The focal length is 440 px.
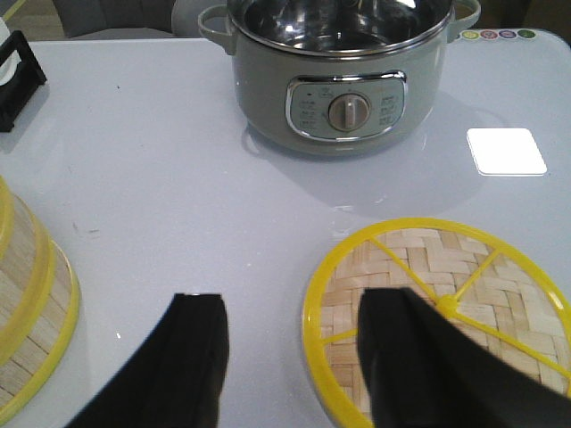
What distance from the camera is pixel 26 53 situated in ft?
1.989

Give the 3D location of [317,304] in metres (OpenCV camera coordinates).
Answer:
(0.029, 0.085, 0.370)

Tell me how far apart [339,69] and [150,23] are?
113.7 centimetres

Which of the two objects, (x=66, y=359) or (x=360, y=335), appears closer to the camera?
(x=360, y=335)

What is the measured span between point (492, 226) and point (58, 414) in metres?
0.421

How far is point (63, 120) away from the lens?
0.587 meters

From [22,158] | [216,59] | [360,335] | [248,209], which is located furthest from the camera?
[216,59]

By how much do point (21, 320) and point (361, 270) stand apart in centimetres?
26.6

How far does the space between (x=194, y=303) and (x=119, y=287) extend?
0.341m

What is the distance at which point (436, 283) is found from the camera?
0.360 meters

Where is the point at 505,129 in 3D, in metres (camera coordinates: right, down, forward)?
(0.272, -0.090, 0.541)

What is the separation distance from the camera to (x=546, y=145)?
0.518m

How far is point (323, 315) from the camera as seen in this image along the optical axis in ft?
1.186

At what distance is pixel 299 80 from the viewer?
0.423 meters

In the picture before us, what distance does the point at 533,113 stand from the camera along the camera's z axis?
1.829 ft

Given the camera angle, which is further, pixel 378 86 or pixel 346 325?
pixel 378 86

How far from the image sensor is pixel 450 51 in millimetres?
661

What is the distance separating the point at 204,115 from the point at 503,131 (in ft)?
1.233

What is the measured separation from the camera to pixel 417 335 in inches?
3.70

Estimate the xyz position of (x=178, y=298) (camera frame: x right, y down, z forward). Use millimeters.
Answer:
(-26, 23, 108)

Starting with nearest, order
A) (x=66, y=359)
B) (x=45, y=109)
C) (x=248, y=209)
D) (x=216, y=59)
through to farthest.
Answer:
1. (x=66, y=359)
2. (x=248, y=209)
3. (x=45, y=109)
4. (x=216, y=59)

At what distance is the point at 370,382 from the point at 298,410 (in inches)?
10.36

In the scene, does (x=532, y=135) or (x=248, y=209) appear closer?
(x=248, y=209)
